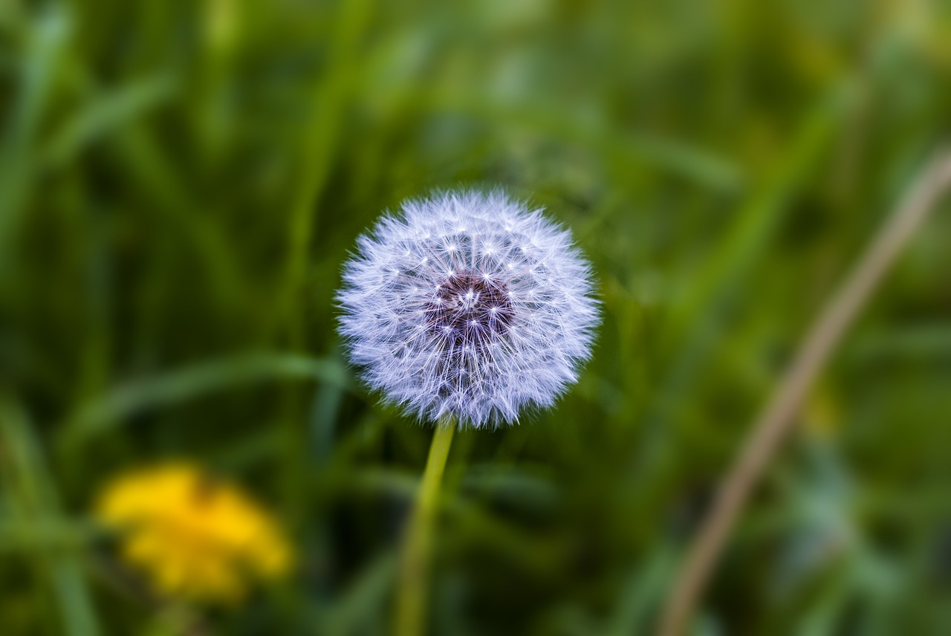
Input: What's the distance to the dark center of seed head from the camera position?
a. 43.8 centimeters
b. 21.5 centimeters
Output: b. 21.5 centimeters
Input: Camera-to-white dandelion puff range?
a. 39.7 centimeters
b. 73.7 centimeters
c. 21.4 centimeters
d. 11.6 centimeters
Output: c. 21.4 centimeters
Input: How far is the spot at (368,287) from me, looking through this camera?
a. 11.2 centimeters
b. 5.8 centimeters
c. 21.6 centimeters
d. 41.7 centimeters
Output: c. 21.6 centimeters
Input: Estimate the distance that separates the white dandelion puff @ (467,307) and the spot at (449,337).
Output: 0.5 centimeters
Input: Report the depth value at the spot at (449,337).
a. 9.8 centimeters
b. 31.4 centimeters
c. 14.5 centimeters
d. 21.3 centimeters
Output: d. 21.3 centimeters
Input: For the log: distance between the spot at (368,287) and the dark center of seed head @ (471,309)?
Output: 1.6 centimeters
Input: Depth estimate for the spot at (437,290), please.
a. 11.4 centimeters
b. 21.7 centimeters
Output: b. 21.7 centimeters
Input: From this vantage point, how far off is the spot at (487,293)?
a. 45.6 centimeters
b. 95.4 centimeters
c. 10.4 centimeters
d. 21.8 centimeters
Output: d. 21.8 centimeters
